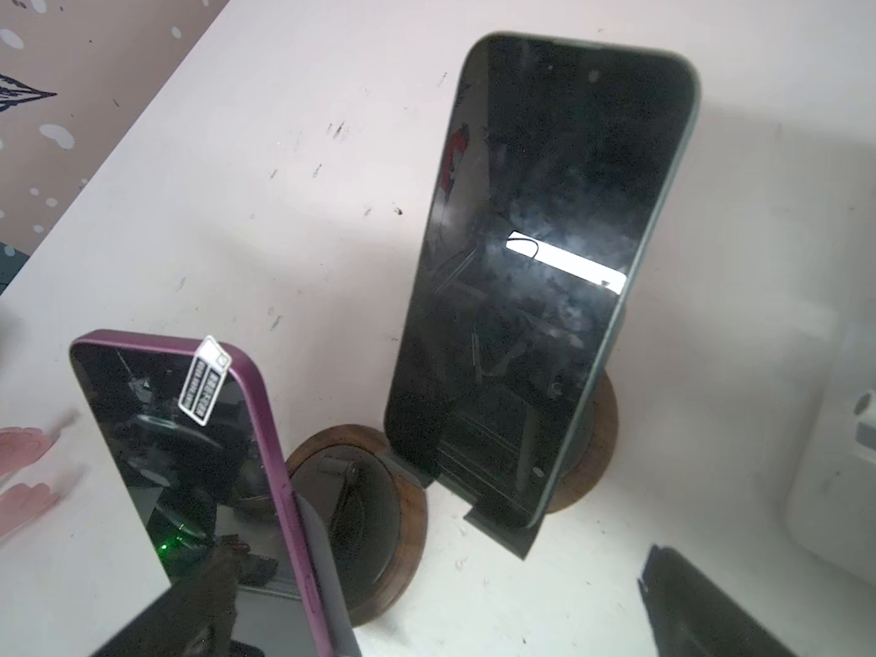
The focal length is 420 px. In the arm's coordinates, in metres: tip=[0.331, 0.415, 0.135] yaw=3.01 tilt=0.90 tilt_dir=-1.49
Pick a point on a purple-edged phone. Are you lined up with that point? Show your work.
Purple-edged phone: pixel (203, 478)
Going straight down, the gripper lands at: (504, 543)
Offset right in the picture: about -0.087 m
Offset up in the picture: about 0.022 m
Picture right, in the arm's axes = (cos(yaw), sin(yaw)) = (cos(3.01), sin(3.01)) = (-0.991, 0.131)
Picture up, in the arm's axes = (-sin(yaw), cos(yaw)) = (-0.131, -0.991)
Move = offset right * picture right + offset up * picture up = -0.087 * (-0.991, 0.131) + 0.022 * (-0.131, -0.991) = (0.083, -0.033) m
Target = tip + move = (0.331, 0.415) + (0.083, -0.033) = (0.414, 0.382) m
Length of the move = sqrt(0.083^2 + (-0.033)^2) = 0.089 m
Lined up (within 0.02 m)? 0.089 >= 0.02, so no
